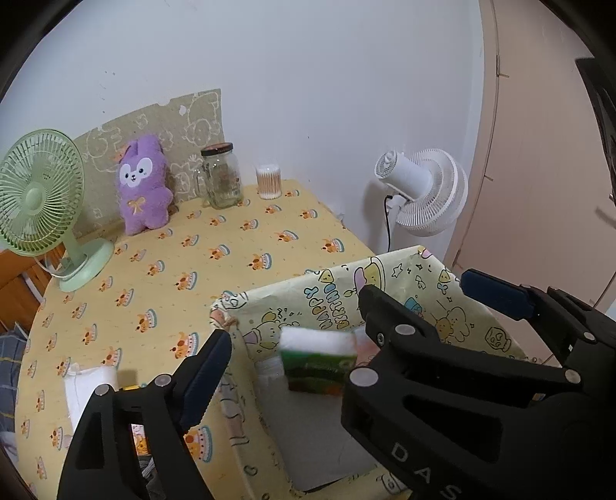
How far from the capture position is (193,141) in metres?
0.464

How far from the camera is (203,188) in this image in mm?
550

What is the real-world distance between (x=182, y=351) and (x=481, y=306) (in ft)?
0.972

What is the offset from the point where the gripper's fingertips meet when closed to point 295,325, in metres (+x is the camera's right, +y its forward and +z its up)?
(-0.012, 0.063, -0.012)

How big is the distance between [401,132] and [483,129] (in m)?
0.470

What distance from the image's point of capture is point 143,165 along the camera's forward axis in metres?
0.380

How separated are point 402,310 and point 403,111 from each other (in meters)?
0.806

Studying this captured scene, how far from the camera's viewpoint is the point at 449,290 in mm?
176

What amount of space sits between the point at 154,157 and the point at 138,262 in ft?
0.773

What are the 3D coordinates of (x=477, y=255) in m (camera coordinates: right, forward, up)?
(0.833, 0.972, 0.068)

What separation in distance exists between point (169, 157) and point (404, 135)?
72.6cm

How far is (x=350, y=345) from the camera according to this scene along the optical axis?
0.147 metres

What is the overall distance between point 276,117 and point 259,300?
0.539 meters

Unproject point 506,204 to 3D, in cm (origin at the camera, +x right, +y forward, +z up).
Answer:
(84.4, 73.0, 27.9)

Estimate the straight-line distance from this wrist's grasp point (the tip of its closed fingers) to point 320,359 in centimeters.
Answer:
3.0

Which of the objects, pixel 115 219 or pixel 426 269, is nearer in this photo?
pixel 426 269

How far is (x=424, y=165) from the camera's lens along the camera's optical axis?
607 mm

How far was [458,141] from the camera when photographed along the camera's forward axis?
0.776 metres

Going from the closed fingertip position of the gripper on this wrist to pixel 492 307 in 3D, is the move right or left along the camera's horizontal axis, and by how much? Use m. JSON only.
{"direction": "right", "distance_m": 0.113}

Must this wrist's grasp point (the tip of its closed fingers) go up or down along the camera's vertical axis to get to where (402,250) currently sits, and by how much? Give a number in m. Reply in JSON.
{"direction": "up", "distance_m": 0.051}

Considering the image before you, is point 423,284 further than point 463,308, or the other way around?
point 423,284

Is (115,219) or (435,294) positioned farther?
(115,219)

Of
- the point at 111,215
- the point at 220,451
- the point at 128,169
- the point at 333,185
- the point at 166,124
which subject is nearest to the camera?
the point at 220,451

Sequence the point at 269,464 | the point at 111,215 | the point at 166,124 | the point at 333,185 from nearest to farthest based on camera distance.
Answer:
the point at 269,464, the point at 166,124, the point at 111,215, the point at 333,185

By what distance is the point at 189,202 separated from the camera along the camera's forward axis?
53.8 centimetres

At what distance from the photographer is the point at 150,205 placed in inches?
16.10

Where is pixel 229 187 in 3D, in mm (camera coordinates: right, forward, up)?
(-175, 471, 175)
